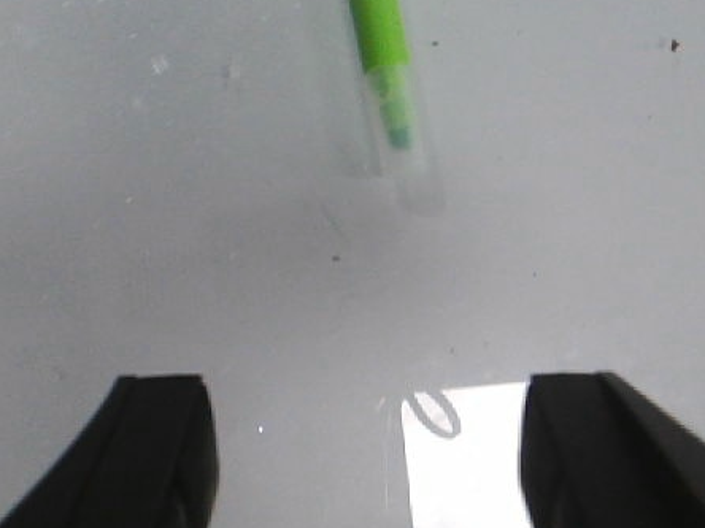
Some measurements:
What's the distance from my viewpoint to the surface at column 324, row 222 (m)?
0.264
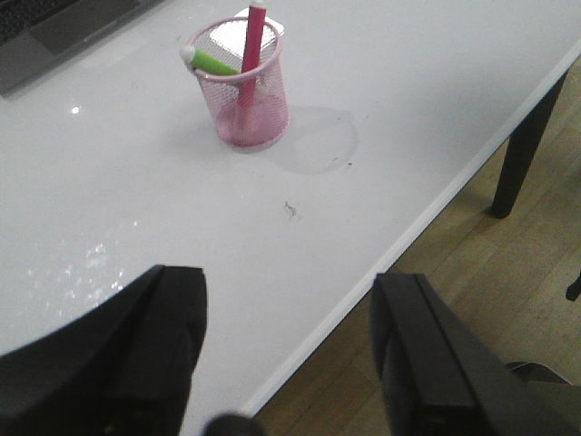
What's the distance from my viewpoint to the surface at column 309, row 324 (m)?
0.350
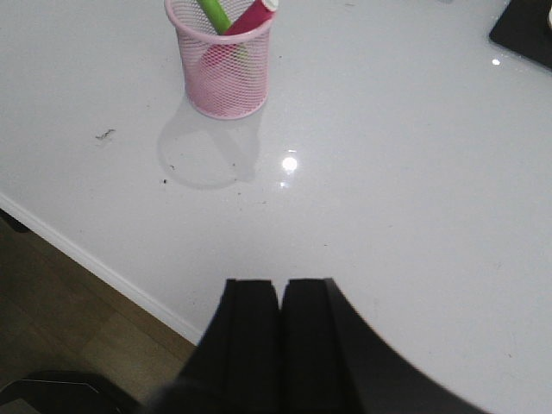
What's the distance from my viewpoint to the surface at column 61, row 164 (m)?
0.372
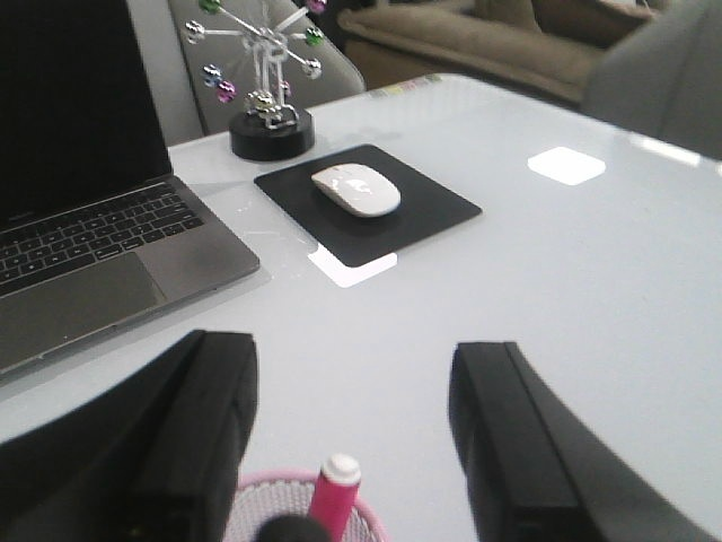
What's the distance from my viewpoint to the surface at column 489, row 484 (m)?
0.084
